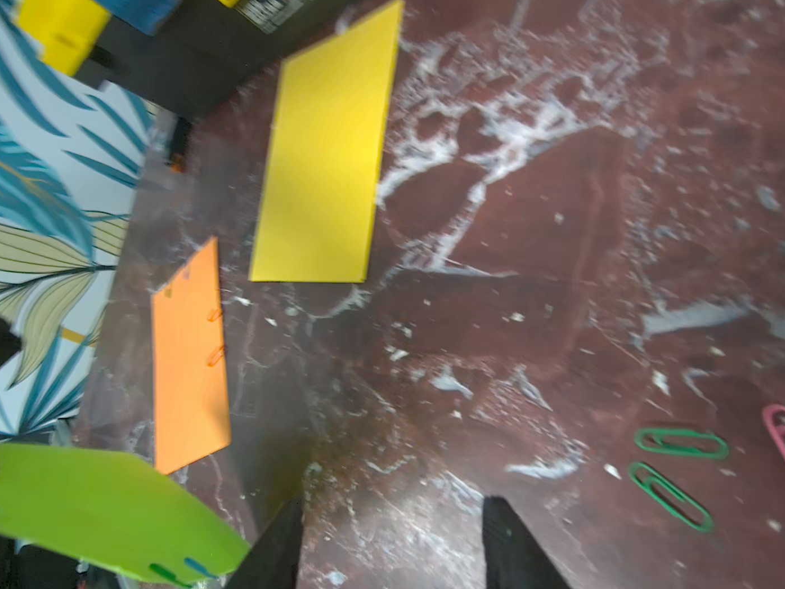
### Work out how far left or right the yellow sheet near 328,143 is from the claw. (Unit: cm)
5.5 centimeters to the left.

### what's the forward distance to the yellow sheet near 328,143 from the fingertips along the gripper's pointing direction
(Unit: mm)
Something like 283 millimeters.

